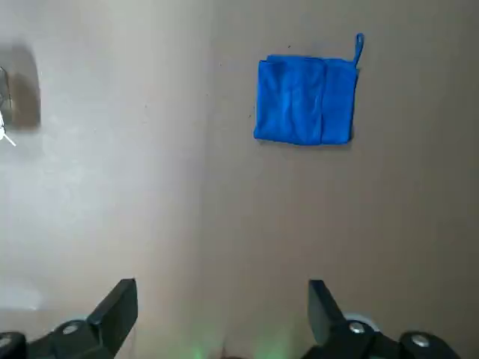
The remaining forward travel before the fingers are even with the blue cloth at (304, 106) is 370 millimeters.
In its own frame, the gripper should go toward the blue cloth at (304, 106) by 120 millimeters right and 143 millimeters up.
